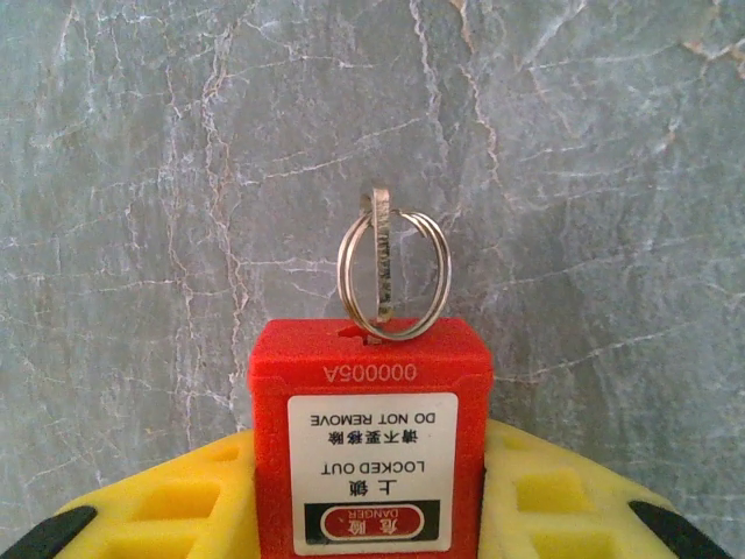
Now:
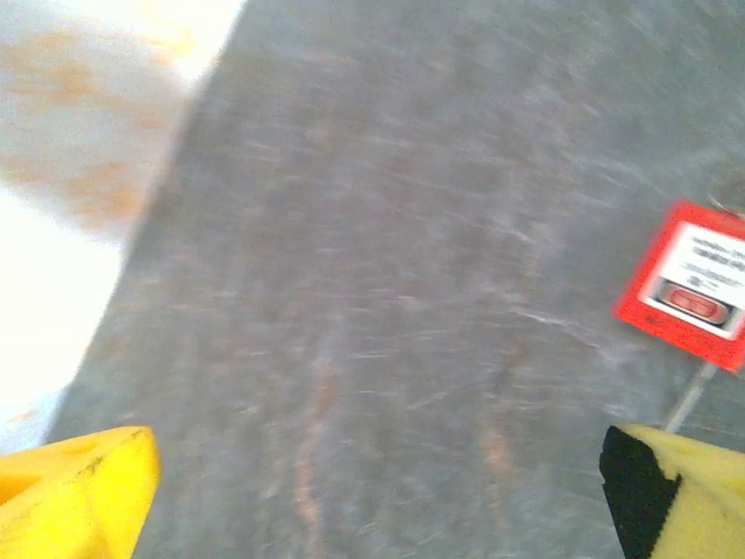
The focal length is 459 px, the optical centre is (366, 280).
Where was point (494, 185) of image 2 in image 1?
[162, 324]
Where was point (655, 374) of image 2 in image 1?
out of view
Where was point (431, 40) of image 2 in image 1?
[20, 105]
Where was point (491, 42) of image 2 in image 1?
[93, 95]
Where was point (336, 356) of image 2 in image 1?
out of view
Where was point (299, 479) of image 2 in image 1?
out of view
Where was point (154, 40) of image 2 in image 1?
out of view
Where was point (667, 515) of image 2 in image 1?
on the gripper
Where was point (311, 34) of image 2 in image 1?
out of view
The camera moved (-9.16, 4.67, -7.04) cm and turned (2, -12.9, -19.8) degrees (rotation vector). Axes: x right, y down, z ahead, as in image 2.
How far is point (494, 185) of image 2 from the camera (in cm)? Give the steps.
Match in image 1: (162, 324)
Lens distortion: small
With the camera's turn undone = (162, 324) rotated by (-2, 12.9, 19.8) degrees = (269, 286)
Disparity in x = 269 - 494 = -225 px
Pixels from centre = 269 - 366 = -97 px
Depth = (focal length * move right - pixels from centre * move ahead) / disparity = (459 * (-9.16) - (-97) * (-7.04)) / (-225) = (-4204.44 - 682.88) / (-225) = -4887.32 / (-225) = 21.7 cm
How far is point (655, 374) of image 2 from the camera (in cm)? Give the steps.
Match in image 1: out of view, so can't triangulate
Depth ~ 16.8 cm
